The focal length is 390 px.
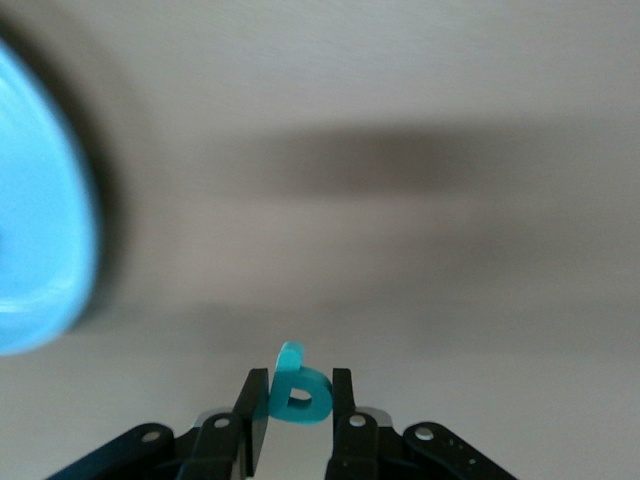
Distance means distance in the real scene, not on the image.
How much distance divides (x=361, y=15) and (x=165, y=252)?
0.486 ft

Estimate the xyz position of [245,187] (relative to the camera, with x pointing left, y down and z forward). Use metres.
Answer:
(0.037, -0.027, 0.187)

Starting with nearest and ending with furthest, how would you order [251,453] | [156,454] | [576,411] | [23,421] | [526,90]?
1. [156,454]
2. [251,453]
3. [526,90]
4. [576,411]
5. [23,421]

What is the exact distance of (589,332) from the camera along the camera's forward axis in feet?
0.627

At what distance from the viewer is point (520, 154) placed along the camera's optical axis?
0.538 feet

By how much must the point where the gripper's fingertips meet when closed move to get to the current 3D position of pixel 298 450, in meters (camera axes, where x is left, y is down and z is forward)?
(0.006, 0.073, 0.089)

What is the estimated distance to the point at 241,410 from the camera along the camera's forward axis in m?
0.127

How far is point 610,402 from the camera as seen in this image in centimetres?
20.5

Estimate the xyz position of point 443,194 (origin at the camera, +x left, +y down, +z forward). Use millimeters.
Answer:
(-54, -23, 175)

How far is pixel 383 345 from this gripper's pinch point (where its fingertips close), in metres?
0.065

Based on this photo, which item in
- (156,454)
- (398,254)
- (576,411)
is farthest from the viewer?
(576,411)

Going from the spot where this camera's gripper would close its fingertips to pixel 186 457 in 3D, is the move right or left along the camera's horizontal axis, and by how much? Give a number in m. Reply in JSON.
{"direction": "left", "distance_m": 0.027}

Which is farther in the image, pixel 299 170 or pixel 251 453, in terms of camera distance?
pixel 299 170

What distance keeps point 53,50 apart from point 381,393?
0.239 m

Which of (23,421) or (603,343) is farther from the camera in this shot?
(23,421)

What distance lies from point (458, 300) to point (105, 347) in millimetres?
213

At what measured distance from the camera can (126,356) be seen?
0.242 meters

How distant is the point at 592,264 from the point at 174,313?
0.713ft

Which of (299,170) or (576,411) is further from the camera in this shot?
(576,411)

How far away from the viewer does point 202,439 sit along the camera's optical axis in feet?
0.351

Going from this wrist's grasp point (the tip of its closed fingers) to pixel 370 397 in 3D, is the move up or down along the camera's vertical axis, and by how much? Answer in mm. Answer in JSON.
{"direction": "down", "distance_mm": 28}

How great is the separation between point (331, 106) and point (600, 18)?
104 millimetres

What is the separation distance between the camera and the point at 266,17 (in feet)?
0.516

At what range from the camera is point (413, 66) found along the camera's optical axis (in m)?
0.157

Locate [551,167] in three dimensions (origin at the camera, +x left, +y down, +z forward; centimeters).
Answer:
(-9.7, -3.3, 16.4)

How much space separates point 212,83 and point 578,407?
0.250 meters

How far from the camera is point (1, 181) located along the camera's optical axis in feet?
0.649
